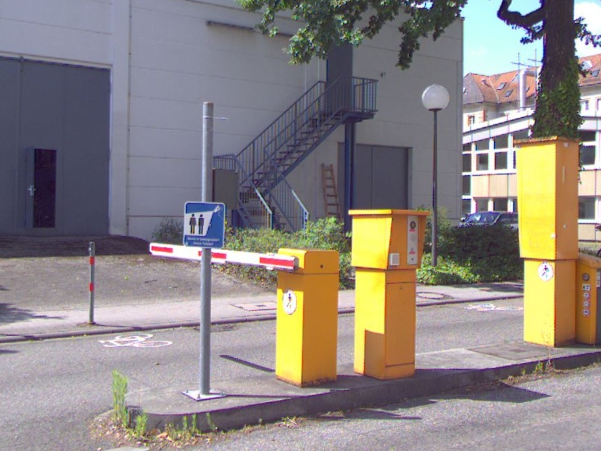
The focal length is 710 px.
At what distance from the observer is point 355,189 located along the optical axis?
74.8 ft

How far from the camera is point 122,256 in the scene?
13944 millimetres

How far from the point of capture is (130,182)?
18.2 m

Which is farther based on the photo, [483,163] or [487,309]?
[483,163]

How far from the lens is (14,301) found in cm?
993

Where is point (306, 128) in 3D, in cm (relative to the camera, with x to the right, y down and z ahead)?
(13, -277, 2092)

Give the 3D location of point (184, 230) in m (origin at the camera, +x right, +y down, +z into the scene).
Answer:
(-0.87, 0.04, 5.18)

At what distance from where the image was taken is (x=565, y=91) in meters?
16.3

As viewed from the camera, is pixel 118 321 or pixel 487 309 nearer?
pixel 118 321

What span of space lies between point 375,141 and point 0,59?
39.4 feet

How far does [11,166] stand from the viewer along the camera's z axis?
16.4 meters

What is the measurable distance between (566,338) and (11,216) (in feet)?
43.0

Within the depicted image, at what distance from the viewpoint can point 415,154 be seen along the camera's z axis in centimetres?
2410

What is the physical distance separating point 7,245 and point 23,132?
3636 mm

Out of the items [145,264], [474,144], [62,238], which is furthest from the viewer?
[474,144]

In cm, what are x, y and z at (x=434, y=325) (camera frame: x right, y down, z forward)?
(168, 123, 930)

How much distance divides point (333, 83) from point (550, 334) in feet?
50.0

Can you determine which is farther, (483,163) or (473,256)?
(483,163)

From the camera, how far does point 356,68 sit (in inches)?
883

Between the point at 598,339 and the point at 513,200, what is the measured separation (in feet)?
5.22

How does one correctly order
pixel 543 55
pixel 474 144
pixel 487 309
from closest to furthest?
pixel 487 309 < pixel 543 55 < pixel 474 144

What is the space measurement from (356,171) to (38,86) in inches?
408

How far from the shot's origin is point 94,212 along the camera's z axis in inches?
694
